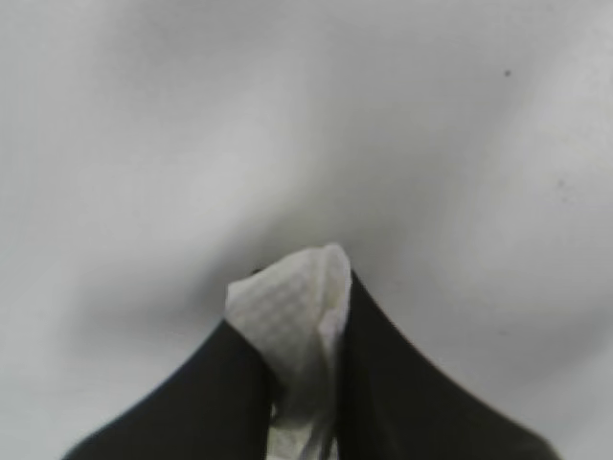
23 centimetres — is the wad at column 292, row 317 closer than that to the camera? yes
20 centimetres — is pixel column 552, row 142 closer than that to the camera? yes
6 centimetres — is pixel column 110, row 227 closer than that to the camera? no
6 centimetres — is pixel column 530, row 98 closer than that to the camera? no
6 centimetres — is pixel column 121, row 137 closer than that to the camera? no
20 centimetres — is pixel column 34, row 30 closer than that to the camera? yes
